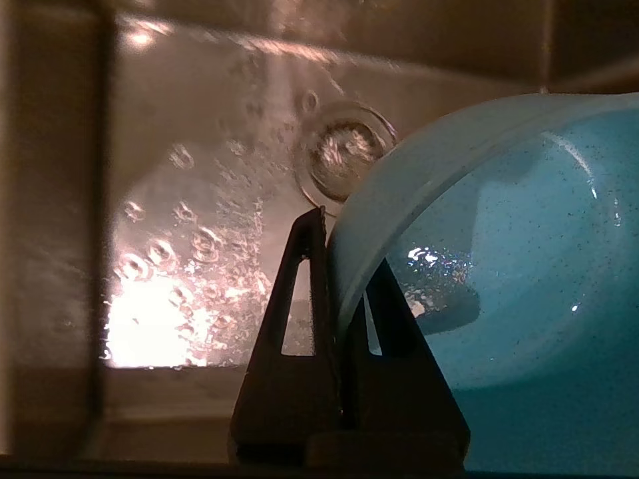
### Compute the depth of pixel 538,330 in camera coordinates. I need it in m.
0.159

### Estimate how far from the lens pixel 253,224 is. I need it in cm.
40.1

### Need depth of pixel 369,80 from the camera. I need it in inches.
16.5

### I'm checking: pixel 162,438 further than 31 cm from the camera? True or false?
true

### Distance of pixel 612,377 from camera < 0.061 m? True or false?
false

